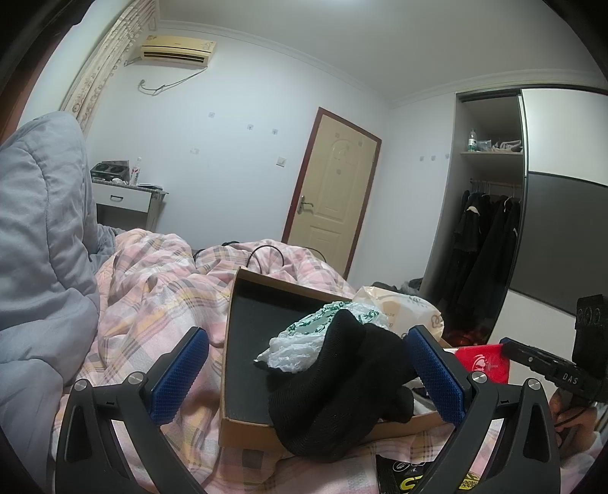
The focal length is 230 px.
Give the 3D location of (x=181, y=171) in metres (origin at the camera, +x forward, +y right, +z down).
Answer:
(1.795, -1.131, -0.775)

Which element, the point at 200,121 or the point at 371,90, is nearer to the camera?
the point at 200,121

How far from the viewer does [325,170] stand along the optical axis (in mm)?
2379

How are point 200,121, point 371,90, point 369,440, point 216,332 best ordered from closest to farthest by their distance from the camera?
point 369,440 → point 216,332 → point 200,121 → point 371,90

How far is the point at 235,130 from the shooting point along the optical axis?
190.9 centimetres

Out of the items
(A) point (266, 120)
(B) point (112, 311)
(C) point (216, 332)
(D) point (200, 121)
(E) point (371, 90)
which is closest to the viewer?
(C) point (216, 332)

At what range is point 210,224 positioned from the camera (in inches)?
79.95

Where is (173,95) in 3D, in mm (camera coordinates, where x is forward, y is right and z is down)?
(1537, -1268, -1539)

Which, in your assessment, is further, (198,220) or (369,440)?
(198,220)

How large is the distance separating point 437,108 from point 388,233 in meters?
1.55

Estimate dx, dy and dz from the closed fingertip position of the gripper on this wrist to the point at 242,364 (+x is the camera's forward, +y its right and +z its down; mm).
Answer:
(43, -53, 54)

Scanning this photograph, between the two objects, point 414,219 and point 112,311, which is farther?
point 414,219

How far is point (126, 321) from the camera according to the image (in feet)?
0.72

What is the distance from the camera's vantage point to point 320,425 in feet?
0.32

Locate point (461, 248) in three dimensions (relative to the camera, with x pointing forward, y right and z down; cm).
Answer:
(112.4, 88.2, -5.3)

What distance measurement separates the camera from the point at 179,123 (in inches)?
65.30

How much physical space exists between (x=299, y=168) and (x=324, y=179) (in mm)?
306

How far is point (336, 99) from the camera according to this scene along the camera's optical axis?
2223mm

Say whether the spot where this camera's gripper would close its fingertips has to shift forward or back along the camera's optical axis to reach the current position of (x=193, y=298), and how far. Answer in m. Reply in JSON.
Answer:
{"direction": "forward", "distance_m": 0.070}

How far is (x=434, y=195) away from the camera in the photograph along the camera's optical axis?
6.207ft

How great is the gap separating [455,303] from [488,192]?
0.80m

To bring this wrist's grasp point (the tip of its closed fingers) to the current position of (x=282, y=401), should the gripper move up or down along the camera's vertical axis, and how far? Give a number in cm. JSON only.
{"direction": "down", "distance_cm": 4.1}

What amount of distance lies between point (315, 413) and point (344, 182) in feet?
8.55

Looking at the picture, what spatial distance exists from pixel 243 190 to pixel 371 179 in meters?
1.52

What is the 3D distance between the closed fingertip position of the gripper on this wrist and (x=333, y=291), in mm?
348

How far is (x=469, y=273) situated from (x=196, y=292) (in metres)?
1.40

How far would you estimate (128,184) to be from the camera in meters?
1.31
